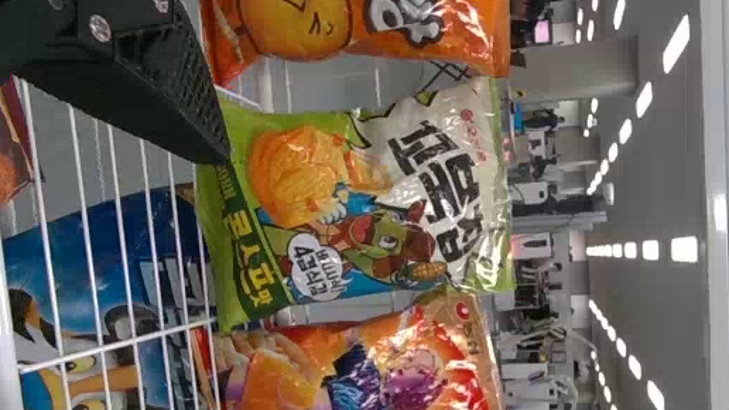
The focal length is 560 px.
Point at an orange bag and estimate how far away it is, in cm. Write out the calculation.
Location: (303, 6)
Endpoints: (204, 17), (507, 17)
Apparent size = 507 − 204 = 303 px
True size ≈ 21.7 cm
Depth = focal length × true size ÷ apparent size = 560 × 21.7 ÷ 303 = 40.1 cm
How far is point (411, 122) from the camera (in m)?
0.409
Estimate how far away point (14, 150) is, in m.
0.446
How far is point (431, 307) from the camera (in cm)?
42.8
